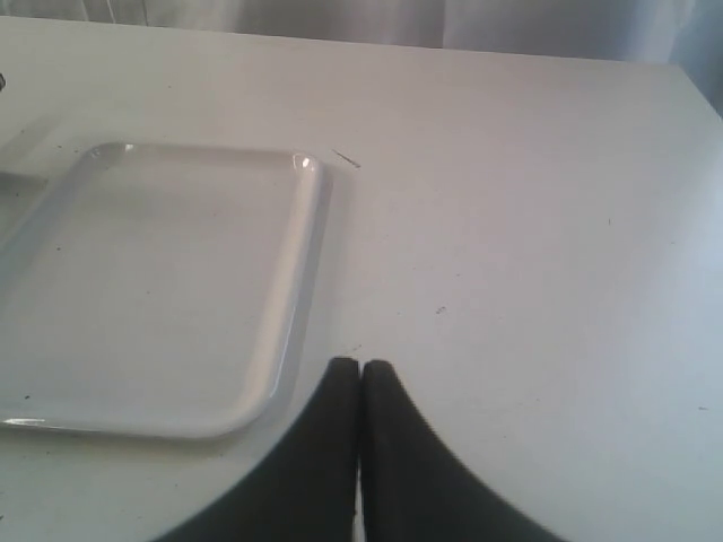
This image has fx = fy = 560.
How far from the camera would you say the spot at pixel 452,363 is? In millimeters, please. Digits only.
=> 286
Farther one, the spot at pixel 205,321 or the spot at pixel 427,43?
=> spot at pixel 427,43
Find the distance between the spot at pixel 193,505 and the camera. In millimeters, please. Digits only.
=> 229
